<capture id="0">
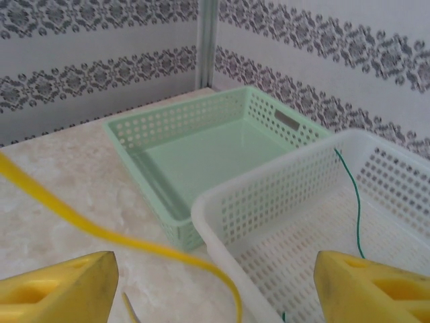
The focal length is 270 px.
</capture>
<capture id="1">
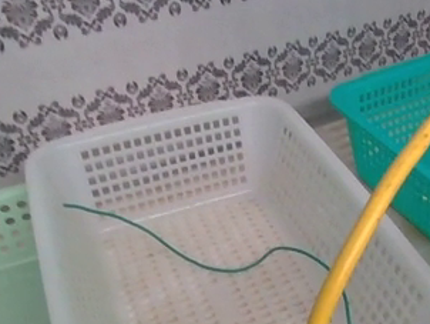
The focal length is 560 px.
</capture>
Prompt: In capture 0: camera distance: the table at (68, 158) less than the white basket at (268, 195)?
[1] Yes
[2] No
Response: [2]

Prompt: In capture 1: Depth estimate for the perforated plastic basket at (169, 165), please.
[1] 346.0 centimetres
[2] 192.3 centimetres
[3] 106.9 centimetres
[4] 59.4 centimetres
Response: [4]

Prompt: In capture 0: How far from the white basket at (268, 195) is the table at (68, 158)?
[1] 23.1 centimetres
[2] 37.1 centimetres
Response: [2]

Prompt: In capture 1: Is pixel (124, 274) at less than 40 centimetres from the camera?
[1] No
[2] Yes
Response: [1]

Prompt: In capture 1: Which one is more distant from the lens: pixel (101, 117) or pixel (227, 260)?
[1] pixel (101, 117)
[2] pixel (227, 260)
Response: [1]

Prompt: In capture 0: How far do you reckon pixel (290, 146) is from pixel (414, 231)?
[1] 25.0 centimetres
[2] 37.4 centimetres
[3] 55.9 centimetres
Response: [1]

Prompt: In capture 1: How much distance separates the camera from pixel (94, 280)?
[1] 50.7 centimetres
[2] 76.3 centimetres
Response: [1]

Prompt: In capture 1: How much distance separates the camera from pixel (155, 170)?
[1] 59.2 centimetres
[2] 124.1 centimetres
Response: [1]

